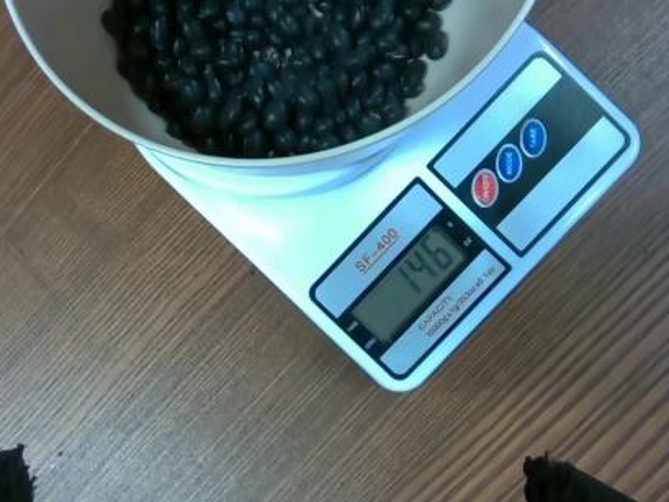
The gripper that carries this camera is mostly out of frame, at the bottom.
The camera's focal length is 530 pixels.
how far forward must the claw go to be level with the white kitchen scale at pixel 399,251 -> 5.4 in.
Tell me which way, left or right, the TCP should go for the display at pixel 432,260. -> Right.
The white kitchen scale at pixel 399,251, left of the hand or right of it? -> Right.
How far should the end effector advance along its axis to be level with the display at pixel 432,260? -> 5.3 in.
